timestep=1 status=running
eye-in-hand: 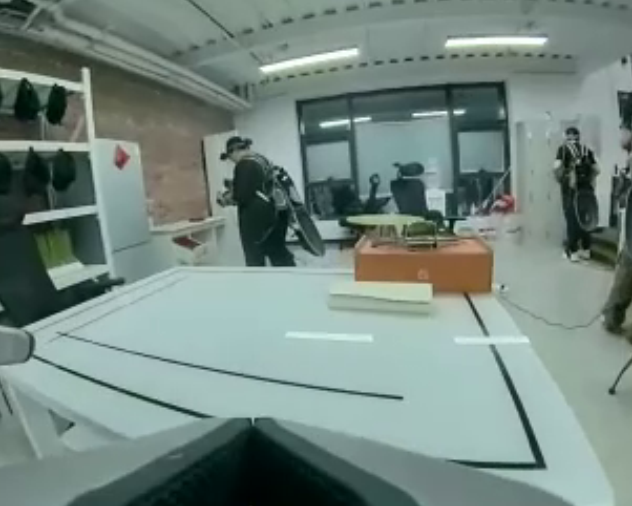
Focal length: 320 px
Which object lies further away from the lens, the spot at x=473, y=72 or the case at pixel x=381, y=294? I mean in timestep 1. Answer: spot at x=473, y=72
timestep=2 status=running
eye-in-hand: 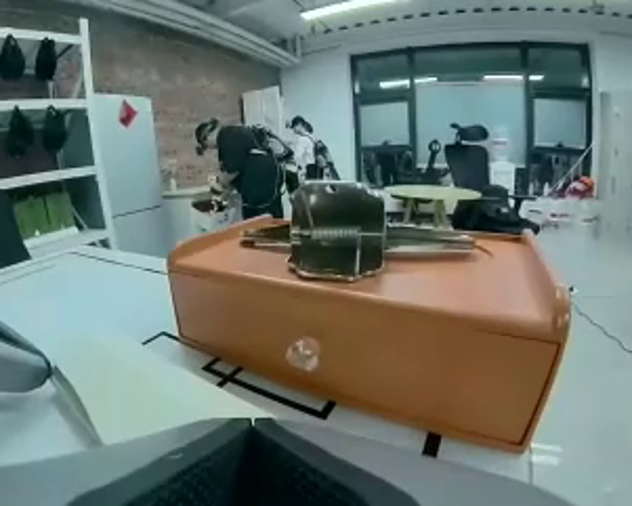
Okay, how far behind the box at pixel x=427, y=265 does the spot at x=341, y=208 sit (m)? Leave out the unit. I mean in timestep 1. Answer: 4.85
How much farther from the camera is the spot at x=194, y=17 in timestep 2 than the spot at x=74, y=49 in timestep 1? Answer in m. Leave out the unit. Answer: 0.71
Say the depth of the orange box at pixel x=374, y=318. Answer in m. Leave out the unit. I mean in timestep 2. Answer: 0.16
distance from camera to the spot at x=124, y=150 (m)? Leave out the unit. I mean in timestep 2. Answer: 1.92
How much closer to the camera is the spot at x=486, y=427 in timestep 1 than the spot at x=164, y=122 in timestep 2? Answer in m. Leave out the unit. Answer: 2.70
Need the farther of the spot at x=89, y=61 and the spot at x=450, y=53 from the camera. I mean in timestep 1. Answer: spot at x=450, y=53
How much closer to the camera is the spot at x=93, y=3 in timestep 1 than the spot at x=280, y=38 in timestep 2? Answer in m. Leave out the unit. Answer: 2.49
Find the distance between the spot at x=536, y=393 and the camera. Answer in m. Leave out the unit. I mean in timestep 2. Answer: 0.13
